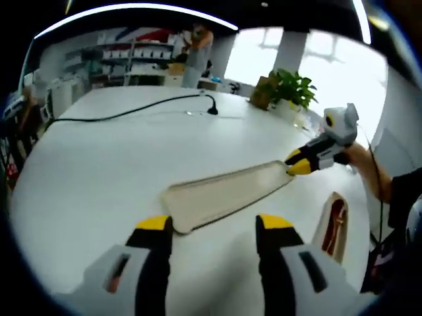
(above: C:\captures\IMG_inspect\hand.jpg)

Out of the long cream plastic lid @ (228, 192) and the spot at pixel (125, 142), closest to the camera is the long cream plastic lid @ (228, 192).
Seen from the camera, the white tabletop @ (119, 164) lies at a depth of 6.1 in.
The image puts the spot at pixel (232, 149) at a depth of 10.7 in.
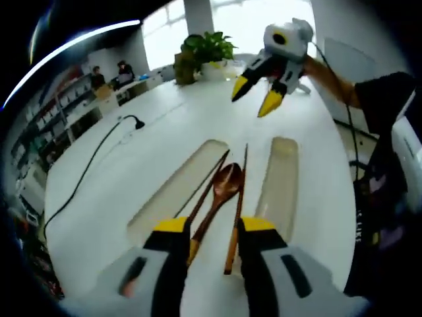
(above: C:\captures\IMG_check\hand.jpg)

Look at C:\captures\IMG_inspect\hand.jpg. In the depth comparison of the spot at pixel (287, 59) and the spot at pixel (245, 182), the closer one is the spot at pixel (245, 182).
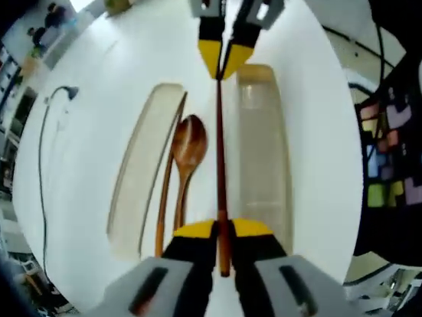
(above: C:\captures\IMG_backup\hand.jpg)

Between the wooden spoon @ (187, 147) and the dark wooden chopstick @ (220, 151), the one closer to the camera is the dark wooden chopstick.
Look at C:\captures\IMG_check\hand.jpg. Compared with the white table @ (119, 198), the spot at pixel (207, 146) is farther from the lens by 3.2 in.
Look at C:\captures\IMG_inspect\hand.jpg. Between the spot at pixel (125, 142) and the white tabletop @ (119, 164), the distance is 2.4 in.
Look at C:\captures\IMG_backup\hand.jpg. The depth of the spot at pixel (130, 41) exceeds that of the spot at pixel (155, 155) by 4.0 in.
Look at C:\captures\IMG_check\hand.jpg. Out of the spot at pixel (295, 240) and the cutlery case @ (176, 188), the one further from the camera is the cutlery case @ (176, 188).
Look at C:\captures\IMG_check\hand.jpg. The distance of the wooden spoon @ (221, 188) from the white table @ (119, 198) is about 7.5 in.
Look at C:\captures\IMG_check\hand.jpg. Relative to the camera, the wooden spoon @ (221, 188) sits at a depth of 7.6 in.
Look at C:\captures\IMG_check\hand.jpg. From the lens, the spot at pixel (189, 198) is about 7.8 in away.
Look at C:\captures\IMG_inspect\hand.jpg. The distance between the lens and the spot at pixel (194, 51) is 51.0 in.
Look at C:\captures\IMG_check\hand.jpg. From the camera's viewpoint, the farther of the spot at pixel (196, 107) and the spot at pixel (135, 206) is the spot at pixel (196, 107).
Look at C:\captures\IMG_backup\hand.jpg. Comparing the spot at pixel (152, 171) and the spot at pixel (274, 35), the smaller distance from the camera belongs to the spot at pixel (152, 171).
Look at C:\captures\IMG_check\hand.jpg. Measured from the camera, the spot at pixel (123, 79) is 94.2 in away.
